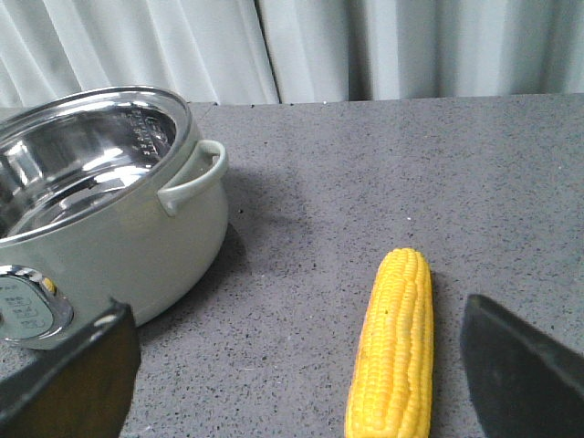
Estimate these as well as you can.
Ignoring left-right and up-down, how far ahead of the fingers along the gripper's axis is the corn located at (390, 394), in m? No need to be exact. 0.10 m
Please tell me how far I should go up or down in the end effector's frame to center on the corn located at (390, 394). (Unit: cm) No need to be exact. down by 12 cm
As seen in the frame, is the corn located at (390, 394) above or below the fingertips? below
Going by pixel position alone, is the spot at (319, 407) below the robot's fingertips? yes
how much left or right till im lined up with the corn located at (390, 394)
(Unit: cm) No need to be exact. right by 5 cm
